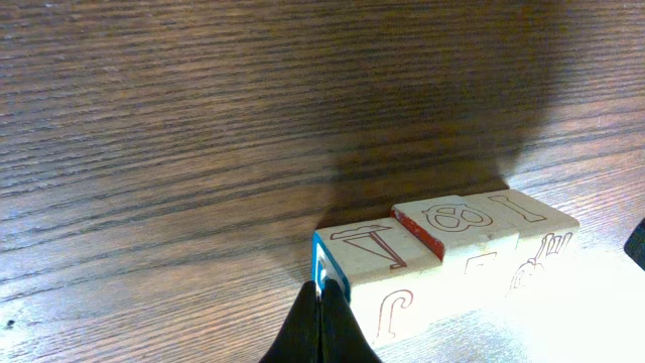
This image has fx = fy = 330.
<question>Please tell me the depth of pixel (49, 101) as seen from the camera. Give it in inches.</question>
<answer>3.0</answer>
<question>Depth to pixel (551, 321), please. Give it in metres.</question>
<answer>0.206</answer>
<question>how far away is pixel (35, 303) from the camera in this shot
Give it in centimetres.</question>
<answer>9.1</answer>
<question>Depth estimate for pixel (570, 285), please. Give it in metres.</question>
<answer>0.196</answer>
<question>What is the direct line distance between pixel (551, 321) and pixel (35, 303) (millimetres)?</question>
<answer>259</answer>
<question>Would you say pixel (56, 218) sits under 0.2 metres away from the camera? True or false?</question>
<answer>True</answer>
